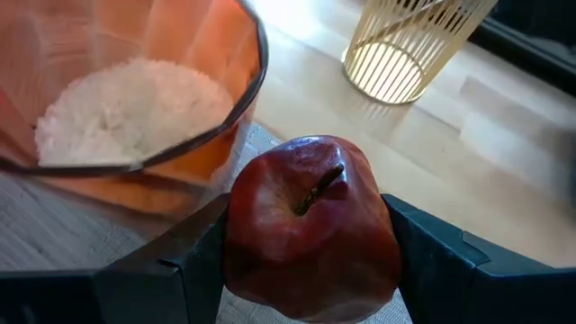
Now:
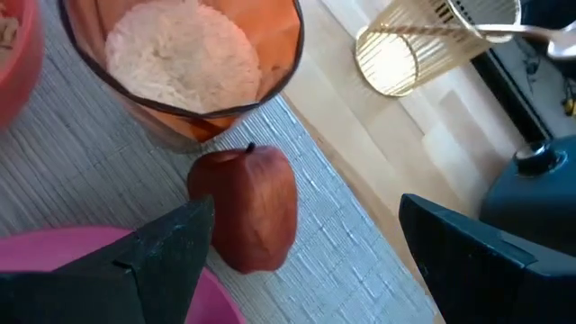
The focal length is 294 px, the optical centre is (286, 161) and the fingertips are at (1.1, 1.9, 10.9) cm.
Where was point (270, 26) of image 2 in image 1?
[230, 58]
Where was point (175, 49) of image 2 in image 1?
[126, 114]
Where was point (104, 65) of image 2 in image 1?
[33, 157]
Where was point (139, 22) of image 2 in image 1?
[78, 97]
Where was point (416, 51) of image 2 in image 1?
[407, 49]
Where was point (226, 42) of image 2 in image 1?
[187, 90]
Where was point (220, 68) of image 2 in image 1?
[184, 119]
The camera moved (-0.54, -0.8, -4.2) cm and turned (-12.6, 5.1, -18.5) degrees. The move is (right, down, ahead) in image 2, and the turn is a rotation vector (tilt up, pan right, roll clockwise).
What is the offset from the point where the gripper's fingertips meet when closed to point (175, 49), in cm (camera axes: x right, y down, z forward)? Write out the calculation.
In image 1: (126, 114)
Lens distortion: small
With the camera's turn undone = (126, 114) rotated by (12.6, -5.1, 18.5) degrees = (113, -21)
Disparity in y = -21 − 49 = -70 px
Pixels from centre = -21 − 161 = -182 px
Depth = (focal length × move down − pixels from centre × move ahead) / disparity = (294 × (-0.8) − (-182) × (-4.2)) / (-70) = (-235.2 − 764.4) / (-70) = -999.6 / (-70) = 14.3 cm
Right of the camera = (x − centre x) × depth / focal length = (175 − 286) × 14.3 / 294 = -5.4 cm
Down from the camera = (y − centre y) × depth / focal length = (49 − 161) × 14.3 / 294 = -5.4 cm
Offset = (right, down, depth) − fingertips = (-5.4, -5.4, 14.3) − (1.1, 1.9, 10.9) = (-6.5, -7.3, 3.4) cm
Would closing now pinch that exact spot? no
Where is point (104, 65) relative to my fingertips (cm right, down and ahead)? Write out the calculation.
In image 1: (33, 157)
Lens distortion: small
With the camera's turn undone = (33, 157) rotated by (12.6, -5.1, 18.5) degrees = (-6, -10)
Disparity in x = -6 − 104 = -110 px
Pixels from centre = -6 − 286 = -292 px
Depth = (focal length × move right − pixels from centre × move ahead) / disparity = (294 × (-0.54) − (-292) × (-4.2)) / (-110) = (-158.76 − 1226.4) / (-110) = -1385.16 / (-110) = 12.6 cm
Right of the camera = (x − centre x) × depth / focal length = (104 − 286) × 12.6 / 294 = -7.8 cm
Down from the camera = (y − centre y) × depth / focal length = (65 − 161) × 12.6 / 294 = -4.1 cm
Offset = (right, down, depth) − fingertips = (-7.8, -4.1, 12.6) − (1.1, 1.9, 10.9) = (-8.9, -6.0, 1.7) cm
Would closing now pinch that exact spot? no
